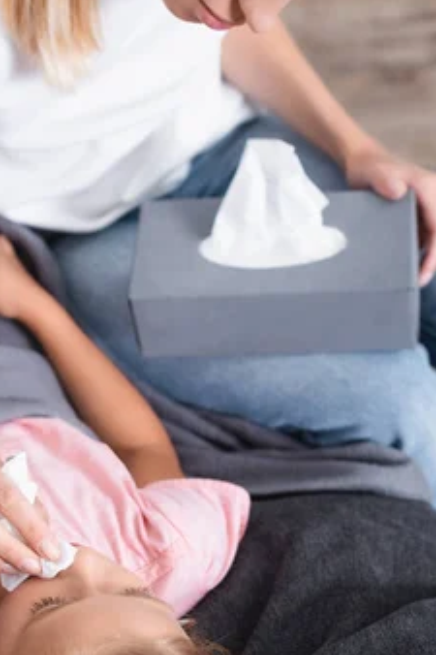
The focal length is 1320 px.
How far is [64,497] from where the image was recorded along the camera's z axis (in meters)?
1.23

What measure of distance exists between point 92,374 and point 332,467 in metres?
0.28

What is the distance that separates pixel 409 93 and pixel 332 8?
38cm

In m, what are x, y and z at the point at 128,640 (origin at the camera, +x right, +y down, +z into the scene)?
(-0.07, 0.25, 1.03)

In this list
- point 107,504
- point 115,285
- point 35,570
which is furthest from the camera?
point 115,285

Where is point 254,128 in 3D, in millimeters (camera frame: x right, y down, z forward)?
(45, -245, 1643)

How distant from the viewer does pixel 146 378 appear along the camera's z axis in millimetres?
1491

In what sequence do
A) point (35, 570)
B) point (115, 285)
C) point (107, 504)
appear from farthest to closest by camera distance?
point (115, 285) → point (107, 504) → point (35, 570)

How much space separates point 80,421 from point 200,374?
0.49 feet

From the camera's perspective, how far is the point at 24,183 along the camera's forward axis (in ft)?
4.89

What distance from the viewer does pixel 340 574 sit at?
1.19 meters

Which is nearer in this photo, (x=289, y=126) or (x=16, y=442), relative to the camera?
(x=16, y=442)

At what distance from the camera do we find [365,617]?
1142mm

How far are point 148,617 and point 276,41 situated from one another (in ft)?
2.68

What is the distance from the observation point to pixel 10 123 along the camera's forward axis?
4.56ft

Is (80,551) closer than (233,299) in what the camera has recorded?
Yes

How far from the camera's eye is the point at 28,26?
1.27 metres

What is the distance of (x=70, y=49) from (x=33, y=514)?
52cm

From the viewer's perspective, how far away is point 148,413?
1.41 m

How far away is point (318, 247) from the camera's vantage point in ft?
4.53

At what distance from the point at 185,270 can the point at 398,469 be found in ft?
1.00

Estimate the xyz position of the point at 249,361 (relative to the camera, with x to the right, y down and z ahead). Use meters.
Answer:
(0.03, 0.04, 1.45)

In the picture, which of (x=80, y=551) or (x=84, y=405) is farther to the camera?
(x=84, y=405)
